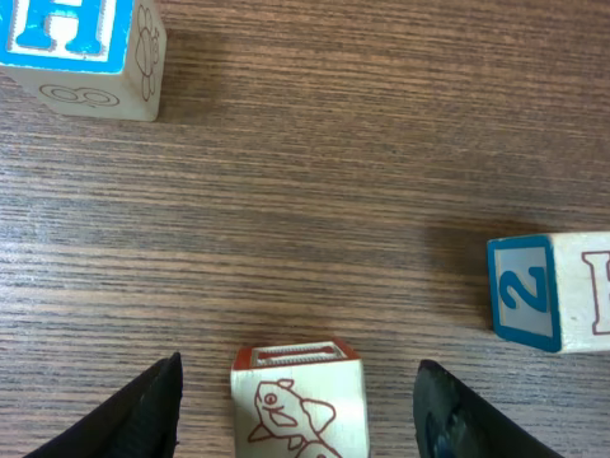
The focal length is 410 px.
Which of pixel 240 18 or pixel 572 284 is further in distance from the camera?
pixel 240 18

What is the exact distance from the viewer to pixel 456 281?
0.128m

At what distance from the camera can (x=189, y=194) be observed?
12.2cm

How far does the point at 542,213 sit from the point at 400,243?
1.90 inches

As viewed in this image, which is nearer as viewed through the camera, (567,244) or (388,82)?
(567,244)

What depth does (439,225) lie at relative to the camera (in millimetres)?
129

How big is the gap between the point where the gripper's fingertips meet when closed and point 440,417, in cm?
3.2

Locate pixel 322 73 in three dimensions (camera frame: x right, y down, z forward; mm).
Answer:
(5, -49, 131)

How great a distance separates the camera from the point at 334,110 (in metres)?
0.130

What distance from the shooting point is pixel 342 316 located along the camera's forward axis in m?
0.123

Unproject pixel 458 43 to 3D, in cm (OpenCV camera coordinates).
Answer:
(5.1, -6.1, 13.6)

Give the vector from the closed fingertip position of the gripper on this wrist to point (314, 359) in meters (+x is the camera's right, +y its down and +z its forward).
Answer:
(0.004, -0.004, 0.001)

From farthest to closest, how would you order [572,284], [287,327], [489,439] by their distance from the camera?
[287,327] > [572,284] > [489,439]

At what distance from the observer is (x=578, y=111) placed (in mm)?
138

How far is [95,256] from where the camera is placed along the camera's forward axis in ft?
0.386

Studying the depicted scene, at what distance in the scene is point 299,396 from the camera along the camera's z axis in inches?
3.54

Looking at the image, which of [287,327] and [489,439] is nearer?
[489,439]

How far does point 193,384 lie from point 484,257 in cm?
9.6

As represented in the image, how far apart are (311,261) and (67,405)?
0.079 m

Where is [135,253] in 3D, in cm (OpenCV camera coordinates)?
(-4.9, 0.7, 11.9)

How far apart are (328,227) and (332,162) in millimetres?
20

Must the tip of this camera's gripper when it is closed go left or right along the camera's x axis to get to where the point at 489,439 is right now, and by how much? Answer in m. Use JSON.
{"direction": "right", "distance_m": 0.029}

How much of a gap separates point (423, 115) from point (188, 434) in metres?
0.119

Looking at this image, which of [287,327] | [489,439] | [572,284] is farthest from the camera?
[287,327]

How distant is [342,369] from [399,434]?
4.6cm

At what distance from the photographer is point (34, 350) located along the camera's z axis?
11.3 centimetres

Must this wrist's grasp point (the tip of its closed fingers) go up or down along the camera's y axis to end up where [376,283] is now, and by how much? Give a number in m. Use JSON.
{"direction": "up", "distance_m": 0.018}
